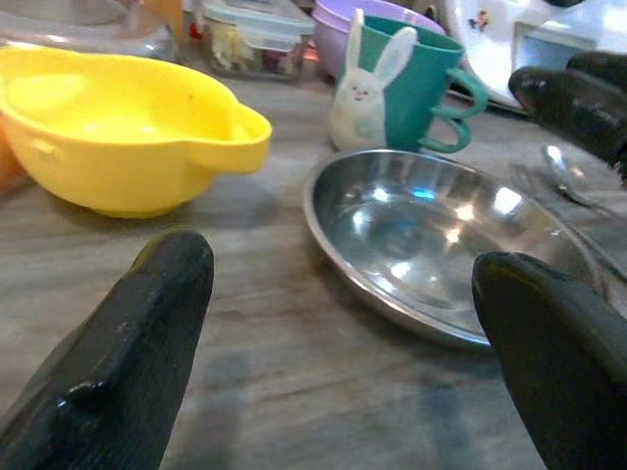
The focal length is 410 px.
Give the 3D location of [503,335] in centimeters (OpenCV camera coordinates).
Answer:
(4.2, 2.2, 8.9)

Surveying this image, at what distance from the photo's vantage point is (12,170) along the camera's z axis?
0.662 feet

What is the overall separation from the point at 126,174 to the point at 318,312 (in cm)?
10.5

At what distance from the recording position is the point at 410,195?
10.58 inches

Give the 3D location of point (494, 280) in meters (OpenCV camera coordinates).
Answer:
(0.042, 0.010, 0.093)

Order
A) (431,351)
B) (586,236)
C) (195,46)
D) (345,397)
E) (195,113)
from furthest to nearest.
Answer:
(195,46)
(586,236)
(195,113)
(431,351)
(345,397)

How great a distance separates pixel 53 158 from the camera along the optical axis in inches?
6.64

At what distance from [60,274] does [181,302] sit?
0.429ft

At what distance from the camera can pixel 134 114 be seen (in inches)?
9.50

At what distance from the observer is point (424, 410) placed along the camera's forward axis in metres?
0.164

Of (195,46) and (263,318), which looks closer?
(263,318)

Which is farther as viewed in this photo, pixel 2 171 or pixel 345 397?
pixel 2 171

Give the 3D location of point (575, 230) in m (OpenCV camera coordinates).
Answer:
(0.199, -0.003, 0.307)

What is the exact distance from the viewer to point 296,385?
16.1cm

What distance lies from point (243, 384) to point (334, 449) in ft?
0.134

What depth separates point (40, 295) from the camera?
16.8 centimetres

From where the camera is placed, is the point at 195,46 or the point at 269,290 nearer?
the point at 269,290

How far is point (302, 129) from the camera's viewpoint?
0.346 metres

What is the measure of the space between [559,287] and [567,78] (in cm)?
16.1

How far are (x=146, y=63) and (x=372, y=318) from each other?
19.1 centimetres

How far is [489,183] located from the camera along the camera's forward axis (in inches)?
10.59

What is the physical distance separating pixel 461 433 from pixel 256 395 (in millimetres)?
82

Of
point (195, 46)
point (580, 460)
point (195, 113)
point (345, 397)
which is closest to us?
point (580, 460)
